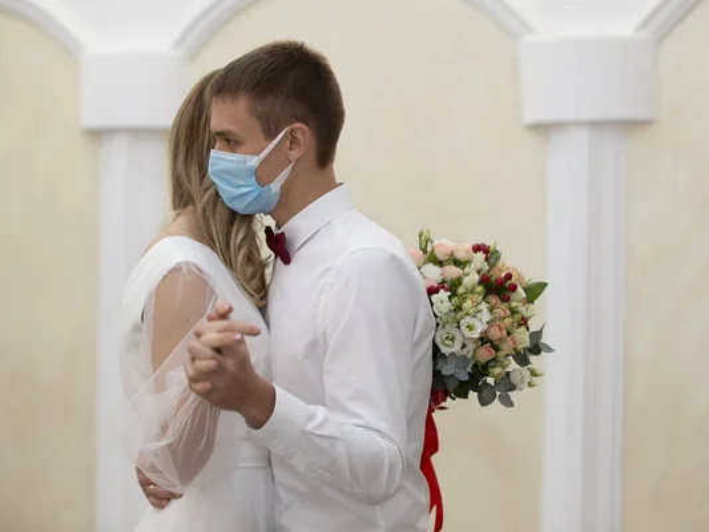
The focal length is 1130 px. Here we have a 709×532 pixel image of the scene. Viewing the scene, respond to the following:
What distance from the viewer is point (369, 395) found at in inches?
80.8

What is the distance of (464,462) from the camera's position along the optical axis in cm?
420

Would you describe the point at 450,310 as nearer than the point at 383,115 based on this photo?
Yes

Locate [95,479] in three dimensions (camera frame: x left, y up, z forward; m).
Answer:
(1.04, -0.86, 4.55)

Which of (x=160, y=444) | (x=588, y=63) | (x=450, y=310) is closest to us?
(x=160, y=444)

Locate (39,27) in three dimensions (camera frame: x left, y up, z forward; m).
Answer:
(1.26, 0.95, 4.52)

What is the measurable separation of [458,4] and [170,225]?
2022mm

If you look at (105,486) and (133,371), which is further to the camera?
(105,486)

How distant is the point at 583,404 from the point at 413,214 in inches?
36.8

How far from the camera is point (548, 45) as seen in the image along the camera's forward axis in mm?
4032

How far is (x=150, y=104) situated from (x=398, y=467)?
2.64 metres

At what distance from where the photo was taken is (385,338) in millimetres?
2085

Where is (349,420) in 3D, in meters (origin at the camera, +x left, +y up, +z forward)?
(0.01, -0.28, 2.04)

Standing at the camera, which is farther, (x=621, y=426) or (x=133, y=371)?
(x=621, y=426)

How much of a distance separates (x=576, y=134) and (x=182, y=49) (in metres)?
1.54

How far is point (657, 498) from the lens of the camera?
4.10 meters

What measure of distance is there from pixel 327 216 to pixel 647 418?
2.17m

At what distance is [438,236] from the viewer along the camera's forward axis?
13.8 ft

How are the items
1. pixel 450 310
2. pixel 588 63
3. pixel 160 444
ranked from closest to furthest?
pixel 160 444
pixel 450 310
pixel 588 63

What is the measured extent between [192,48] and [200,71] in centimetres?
9

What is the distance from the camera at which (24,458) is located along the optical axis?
4625 mm

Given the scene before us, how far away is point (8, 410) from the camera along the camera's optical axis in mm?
4626

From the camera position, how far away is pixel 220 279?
239cm
